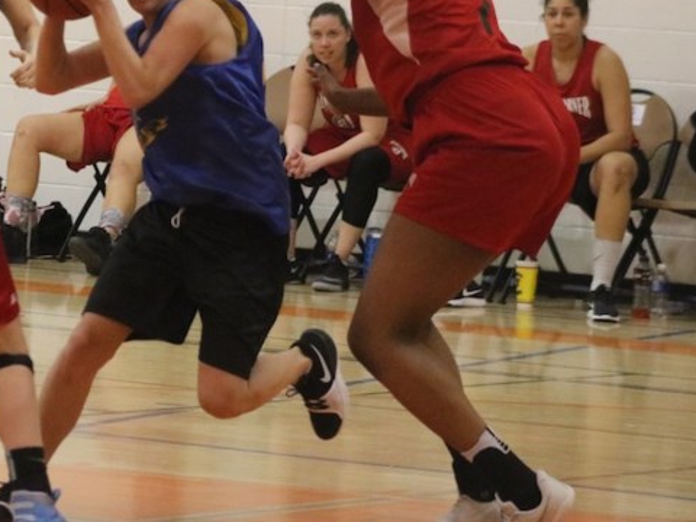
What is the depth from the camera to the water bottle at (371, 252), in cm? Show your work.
Edges: (378, 228), (363, 275)
Physical size across the line of sight ≈ 26.0 cm
Apparent size = sqrt((378 - 363)^2 + (275 - 228)^2) = 49 px
Focal length ≈ 3650 px
Depth = focal length * physical size / apparent size = 3650 * 26.0 / 49 = 1936.7 cm
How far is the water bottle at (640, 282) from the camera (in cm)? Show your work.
Edges: (644, 253), (641, 319)
Physical size across the line of sight ≈ 33.9 cm
Apparent size = sqrt((644 - 641)^2 + (319 - 253)^2) = 66 px
Depth = focal length * physical size / apparent size = 3650 * 33.9 / 66 = 1874.8 cm
